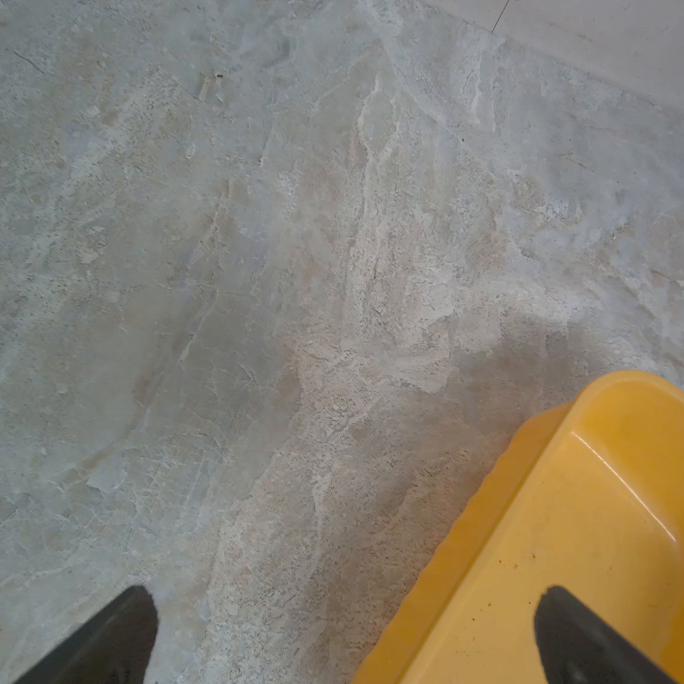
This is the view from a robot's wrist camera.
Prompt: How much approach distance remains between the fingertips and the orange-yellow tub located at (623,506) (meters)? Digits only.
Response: 0.124

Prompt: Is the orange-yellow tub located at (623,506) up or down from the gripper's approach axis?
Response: down

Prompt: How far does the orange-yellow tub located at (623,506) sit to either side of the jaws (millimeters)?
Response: right by 171

